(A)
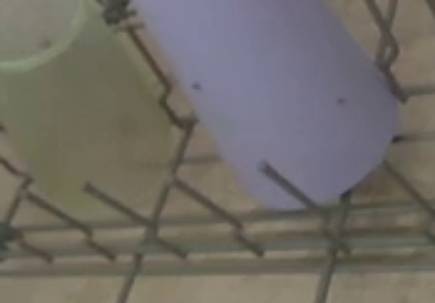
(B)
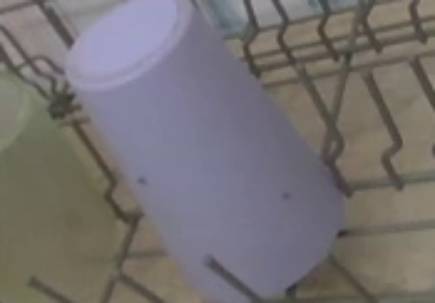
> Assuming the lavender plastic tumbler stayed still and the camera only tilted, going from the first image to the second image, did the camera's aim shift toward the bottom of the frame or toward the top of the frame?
toward the top of the frame
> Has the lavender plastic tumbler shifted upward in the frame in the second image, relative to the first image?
no
